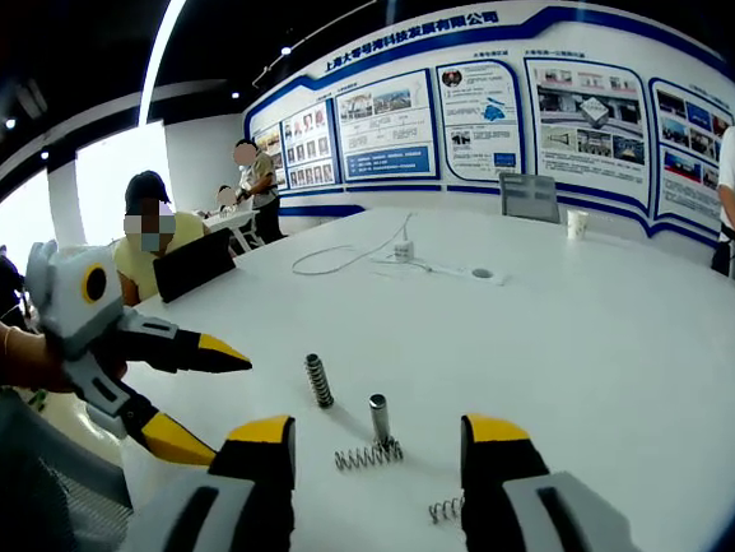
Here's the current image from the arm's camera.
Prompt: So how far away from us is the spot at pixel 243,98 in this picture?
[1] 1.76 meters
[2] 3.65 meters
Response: [2] 3.65 meters

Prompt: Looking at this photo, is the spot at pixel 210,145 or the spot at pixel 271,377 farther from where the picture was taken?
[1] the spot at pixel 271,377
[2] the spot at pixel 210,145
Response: [2] the spot at pixel 210,145

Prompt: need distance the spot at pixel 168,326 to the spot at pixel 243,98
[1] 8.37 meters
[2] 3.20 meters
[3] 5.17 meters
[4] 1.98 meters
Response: [3] 5.17 meters

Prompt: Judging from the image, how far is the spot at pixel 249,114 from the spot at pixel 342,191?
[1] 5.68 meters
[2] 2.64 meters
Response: [2] 2.64 meters

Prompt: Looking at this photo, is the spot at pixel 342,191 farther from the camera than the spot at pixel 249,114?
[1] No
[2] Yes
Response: [1] No

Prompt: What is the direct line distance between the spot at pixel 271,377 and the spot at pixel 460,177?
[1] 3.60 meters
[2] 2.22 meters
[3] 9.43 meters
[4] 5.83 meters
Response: [2] 2.22 meters

